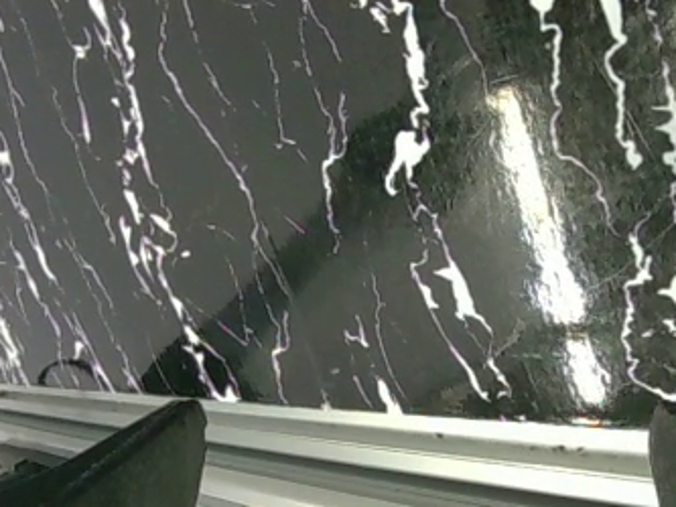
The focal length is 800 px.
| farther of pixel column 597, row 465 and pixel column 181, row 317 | pixel column 181, row 317 |
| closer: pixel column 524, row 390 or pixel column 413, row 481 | pixel column 524, row 390 |
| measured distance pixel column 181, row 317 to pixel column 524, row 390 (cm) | 18 |
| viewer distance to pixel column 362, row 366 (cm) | 26 |
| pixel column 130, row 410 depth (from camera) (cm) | 42 |
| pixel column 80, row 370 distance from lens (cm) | 46 |
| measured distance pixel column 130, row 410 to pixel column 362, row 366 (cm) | 21 |
